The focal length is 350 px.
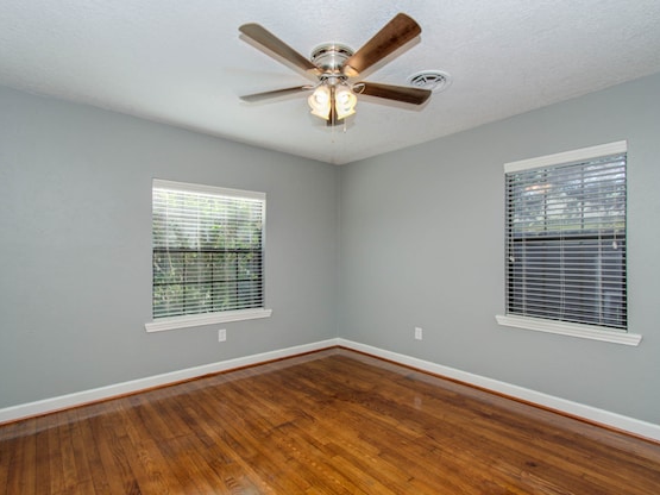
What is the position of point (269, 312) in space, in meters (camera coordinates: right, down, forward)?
(-0.72, 0.77, 4.19)

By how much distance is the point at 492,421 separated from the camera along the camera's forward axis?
2.76 meters

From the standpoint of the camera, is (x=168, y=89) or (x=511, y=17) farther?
(x=168, y=89)

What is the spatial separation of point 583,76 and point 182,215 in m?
3.56

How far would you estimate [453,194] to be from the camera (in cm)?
370

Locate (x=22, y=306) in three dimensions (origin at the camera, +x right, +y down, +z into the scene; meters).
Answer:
(-2.38, 0.45, 2.67)

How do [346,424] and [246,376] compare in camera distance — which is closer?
[346,424]

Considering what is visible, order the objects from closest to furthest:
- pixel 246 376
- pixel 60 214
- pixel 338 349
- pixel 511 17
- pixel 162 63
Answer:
pixel 511 17 < pixel 162 63 < pixel 60 214 < pixel 246 376 < pixel 338 349

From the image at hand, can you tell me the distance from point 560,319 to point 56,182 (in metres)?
4.30

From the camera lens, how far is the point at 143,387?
3.25 meters

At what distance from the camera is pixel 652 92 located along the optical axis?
2.56 metres

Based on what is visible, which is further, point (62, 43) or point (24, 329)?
point (24, 329)

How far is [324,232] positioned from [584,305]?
2937 millimetres

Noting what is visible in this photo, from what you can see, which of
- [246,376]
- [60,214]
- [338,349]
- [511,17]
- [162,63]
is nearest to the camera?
[511,17]

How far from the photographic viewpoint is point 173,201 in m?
3.51

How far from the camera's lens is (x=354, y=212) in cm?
478

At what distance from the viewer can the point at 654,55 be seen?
7.52ft

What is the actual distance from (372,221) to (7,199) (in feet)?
11.6

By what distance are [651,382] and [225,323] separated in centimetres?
362

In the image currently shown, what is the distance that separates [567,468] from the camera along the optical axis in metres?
2.18

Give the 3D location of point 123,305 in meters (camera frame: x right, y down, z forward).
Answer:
(-1.87, 0.52, 3.16)

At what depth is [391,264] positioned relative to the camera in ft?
14.1

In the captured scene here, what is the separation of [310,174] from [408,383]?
9.14 ft
